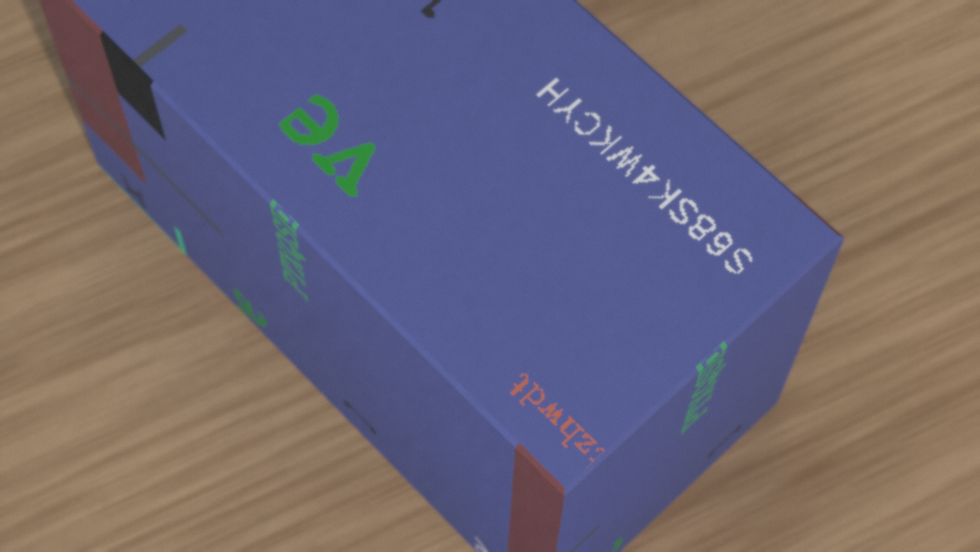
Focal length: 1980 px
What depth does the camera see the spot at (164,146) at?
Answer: 34.3 centimeters
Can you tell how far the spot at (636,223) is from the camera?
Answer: 31.2 centimeters
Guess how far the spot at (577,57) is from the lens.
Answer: 32.5 centimeters
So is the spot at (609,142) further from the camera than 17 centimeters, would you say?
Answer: yep
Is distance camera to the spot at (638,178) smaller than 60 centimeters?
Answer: yep
